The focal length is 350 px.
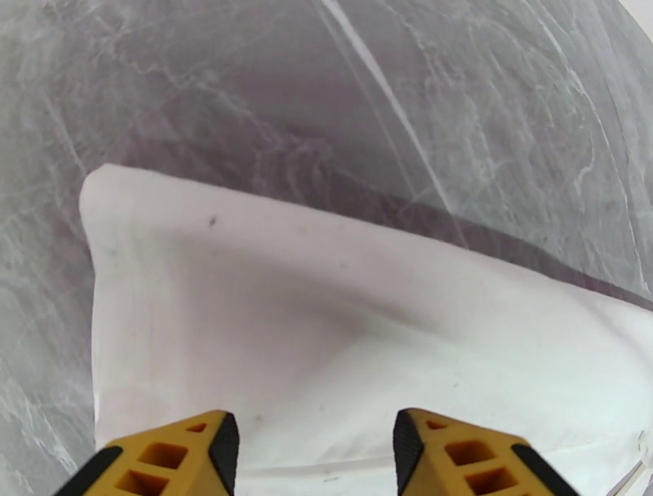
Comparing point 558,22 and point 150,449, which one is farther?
point 558,22

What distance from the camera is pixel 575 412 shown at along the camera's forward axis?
0.145 m

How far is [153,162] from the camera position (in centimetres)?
10.9

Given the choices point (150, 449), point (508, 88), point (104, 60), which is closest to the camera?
point (150, 449)

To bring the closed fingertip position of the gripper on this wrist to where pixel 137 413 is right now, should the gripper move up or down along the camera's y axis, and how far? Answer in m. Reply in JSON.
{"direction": "down", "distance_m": 0.019}

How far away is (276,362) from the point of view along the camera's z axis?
125 mm

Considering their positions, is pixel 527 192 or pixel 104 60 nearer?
pixel 104 60

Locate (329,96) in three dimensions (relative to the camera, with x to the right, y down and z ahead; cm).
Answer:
(0.4, -5.8, 11.5)

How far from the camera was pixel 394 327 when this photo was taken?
0.127 meters

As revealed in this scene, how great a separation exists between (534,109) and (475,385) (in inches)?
5.17

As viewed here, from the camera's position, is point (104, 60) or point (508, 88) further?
point (508, 88)

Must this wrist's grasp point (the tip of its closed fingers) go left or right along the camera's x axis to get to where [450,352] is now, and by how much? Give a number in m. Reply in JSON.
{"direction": "right", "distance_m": 0.052}

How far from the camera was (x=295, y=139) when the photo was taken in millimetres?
115

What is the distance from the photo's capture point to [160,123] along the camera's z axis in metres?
0.108

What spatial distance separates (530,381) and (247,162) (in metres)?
0.162

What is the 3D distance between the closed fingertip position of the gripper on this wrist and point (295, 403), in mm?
40

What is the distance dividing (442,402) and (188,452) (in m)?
0.107

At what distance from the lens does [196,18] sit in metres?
0.105

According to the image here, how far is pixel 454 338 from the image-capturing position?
0.424ft

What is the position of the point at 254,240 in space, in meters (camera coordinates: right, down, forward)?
(-0.022, -0.006, 0.119)

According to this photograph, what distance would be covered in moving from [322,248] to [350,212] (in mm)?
16

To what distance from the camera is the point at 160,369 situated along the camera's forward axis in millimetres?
120

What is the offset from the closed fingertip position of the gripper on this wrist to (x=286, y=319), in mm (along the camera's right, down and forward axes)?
(-14, -25, 34)

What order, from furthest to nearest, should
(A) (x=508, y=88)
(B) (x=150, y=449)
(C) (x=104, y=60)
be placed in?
1. (A) (x=508, y=88)
2. (C) (x=104, y=60)
3. (B) (x=150, y=449)

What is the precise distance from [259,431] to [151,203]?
3.91 inches

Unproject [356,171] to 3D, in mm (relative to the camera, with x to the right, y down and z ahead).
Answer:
(14, -30, 118)

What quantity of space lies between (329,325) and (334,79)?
0.299 ft
